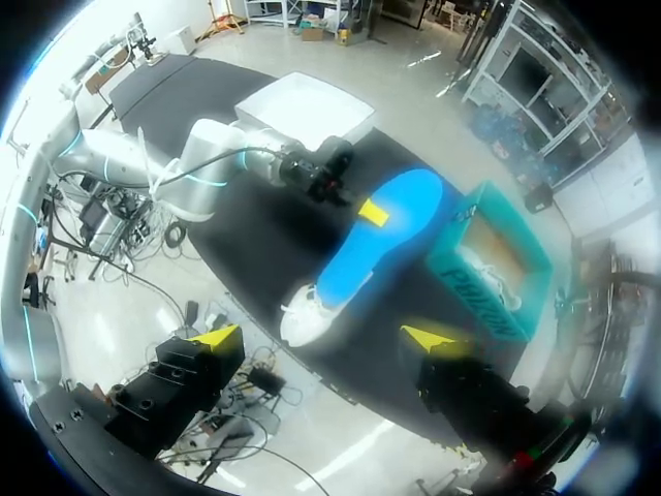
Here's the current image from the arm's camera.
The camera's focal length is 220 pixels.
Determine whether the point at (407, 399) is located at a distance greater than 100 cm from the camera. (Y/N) N
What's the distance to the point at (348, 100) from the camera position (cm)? Approximately 57.8 cm.
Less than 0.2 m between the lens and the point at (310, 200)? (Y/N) N
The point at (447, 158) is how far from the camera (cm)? Close to 156.8 cm.
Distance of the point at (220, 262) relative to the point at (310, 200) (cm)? Somewhere around 30.4 cm.
